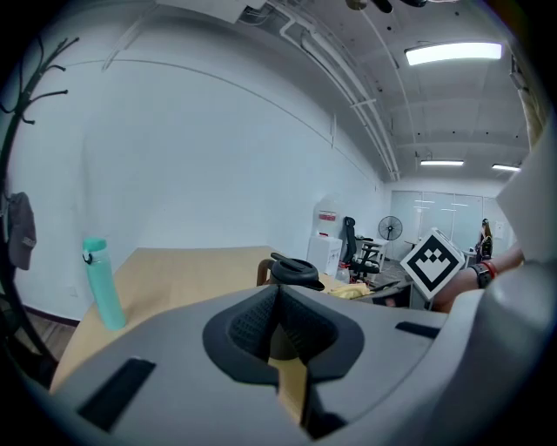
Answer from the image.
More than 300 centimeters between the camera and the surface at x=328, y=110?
No.
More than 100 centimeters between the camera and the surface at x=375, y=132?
Yes.
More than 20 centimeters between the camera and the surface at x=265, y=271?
Yes.
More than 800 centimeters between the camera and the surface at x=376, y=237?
No.
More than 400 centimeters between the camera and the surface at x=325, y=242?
No.
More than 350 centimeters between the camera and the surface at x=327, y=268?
No.
